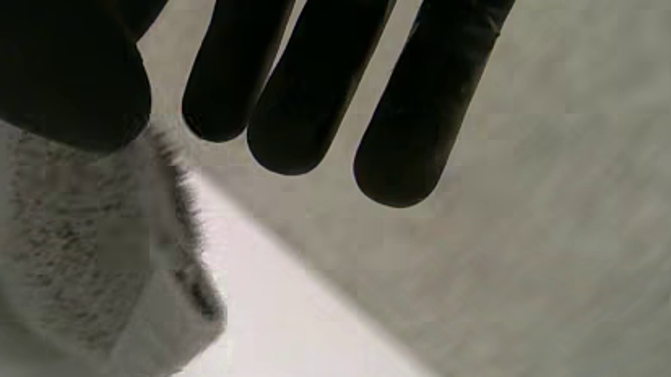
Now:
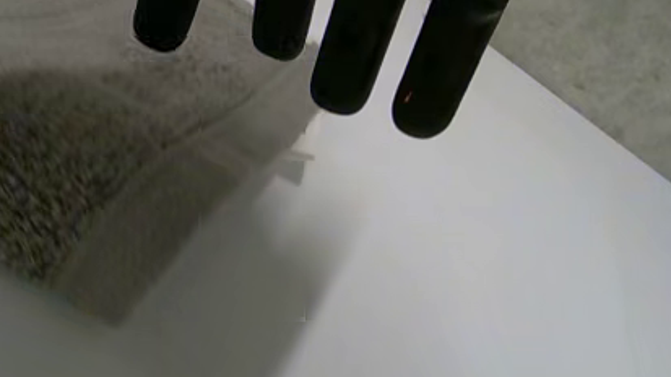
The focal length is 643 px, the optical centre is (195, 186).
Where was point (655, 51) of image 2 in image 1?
[471, 316]
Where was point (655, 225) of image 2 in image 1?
out of view
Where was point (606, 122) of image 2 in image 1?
[439, 370]
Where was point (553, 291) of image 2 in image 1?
out of view
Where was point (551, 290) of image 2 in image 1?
out of view
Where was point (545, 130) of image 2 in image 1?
out of view
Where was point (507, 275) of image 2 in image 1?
out of view
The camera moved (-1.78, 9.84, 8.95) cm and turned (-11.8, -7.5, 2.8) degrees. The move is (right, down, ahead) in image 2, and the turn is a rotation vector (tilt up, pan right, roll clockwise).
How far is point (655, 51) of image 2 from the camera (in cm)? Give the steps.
Match in image 1: (471, 316)
Lens distortion: small
With the camera's turn undone = (471, 316) rotated by (11.8, 7.5, -2.8) degrees = (574, 170)
Shift in y = 170 − 51 = 119 px
Pixels from centre = 170 − 186 = -16 px
Depth = (focal length × move down − pixels from centre × move ahead) / shift = (643 × 9.84 − (-16) × 8.95) / 119 = (6327.12 − (-143.2)) / 119 = 6470.32 / 119 = 54.4 cm
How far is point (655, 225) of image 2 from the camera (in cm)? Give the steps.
Match in image 1: out of view, so can't triangulate
Estimated depth ≈ 44.1 cm
